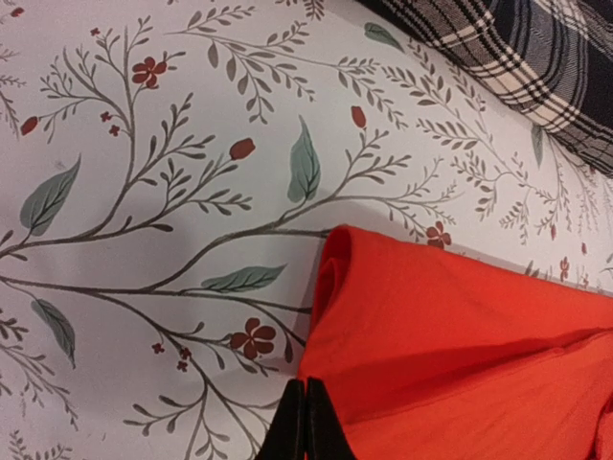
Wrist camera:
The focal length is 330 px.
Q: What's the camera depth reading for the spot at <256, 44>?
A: 11.7 centimetres
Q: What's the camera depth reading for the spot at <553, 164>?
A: 17.5 centimetres
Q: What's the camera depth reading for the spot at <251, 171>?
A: 11.4 centimetres
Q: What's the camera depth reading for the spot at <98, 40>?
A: 9.7 centimetres
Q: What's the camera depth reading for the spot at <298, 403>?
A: 7.6 centimetres
